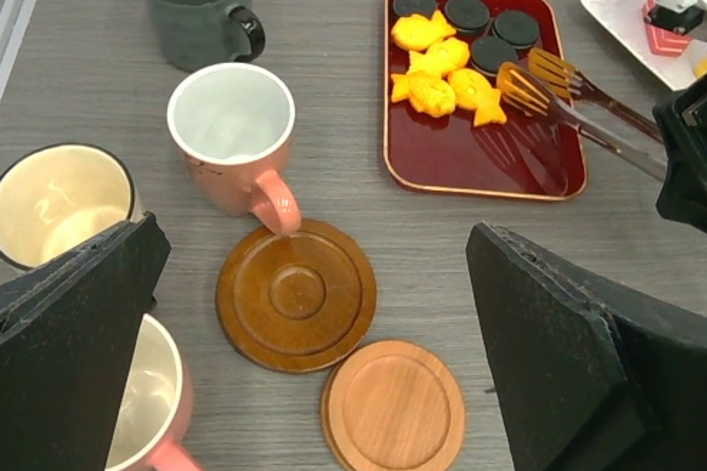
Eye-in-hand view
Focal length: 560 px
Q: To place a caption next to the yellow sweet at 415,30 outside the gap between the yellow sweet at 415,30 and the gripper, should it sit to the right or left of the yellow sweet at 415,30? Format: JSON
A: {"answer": "right"}
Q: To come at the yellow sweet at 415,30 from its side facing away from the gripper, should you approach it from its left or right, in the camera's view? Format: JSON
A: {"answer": "right"}
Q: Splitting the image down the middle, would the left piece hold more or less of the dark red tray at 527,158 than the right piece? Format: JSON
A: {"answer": "less"}
